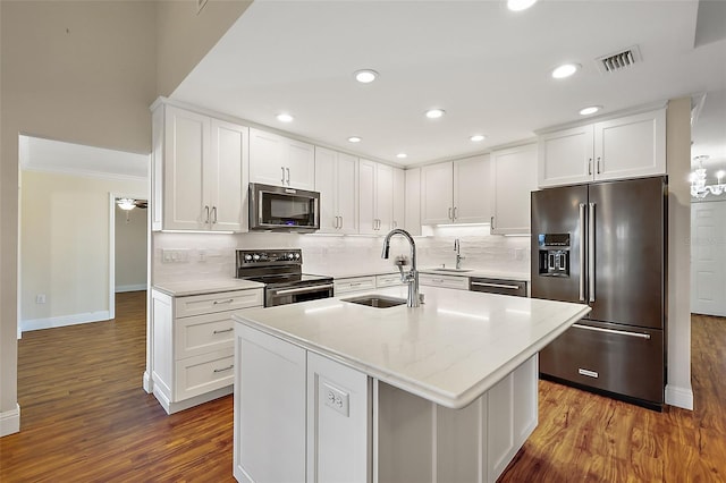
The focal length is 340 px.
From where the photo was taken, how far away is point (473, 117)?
2.95 meters

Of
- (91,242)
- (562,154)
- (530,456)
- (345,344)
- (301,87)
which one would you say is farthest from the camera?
(91,242)

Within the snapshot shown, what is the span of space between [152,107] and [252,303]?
6.14ft

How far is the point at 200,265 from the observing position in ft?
10.3

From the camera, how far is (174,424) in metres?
2.36

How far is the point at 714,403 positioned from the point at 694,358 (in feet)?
4.35

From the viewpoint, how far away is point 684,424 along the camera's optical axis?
93.4 inches

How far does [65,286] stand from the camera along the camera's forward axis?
5.07 meters

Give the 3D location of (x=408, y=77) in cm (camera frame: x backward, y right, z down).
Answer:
(-222, 30, -108)

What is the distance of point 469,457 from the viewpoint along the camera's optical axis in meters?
1.47

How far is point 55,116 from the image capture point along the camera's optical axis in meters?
2.48

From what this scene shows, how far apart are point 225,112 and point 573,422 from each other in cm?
366

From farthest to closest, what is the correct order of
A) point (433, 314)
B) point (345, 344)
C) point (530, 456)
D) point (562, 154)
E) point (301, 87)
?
point (562, 154), point (301, 87), point (530, 456), point (433, 314), point (345, 344)

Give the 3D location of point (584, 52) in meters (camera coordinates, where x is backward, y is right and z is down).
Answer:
(-1.93, 1.27, -1.08)

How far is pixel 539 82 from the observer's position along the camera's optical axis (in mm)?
2281

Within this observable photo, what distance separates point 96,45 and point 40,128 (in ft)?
2.73

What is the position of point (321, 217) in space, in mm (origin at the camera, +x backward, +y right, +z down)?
(-3832, -471, -277)

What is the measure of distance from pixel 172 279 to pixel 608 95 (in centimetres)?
380

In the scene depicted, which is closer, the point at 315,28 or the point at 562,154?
the point at 315,28

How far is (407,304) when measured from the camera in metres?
1.87

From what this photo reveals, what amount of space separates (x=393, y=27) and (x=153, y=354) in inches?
119

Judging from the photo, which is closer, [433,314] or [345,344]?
[345,344]

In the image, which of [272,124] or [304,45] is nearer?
[304,45]
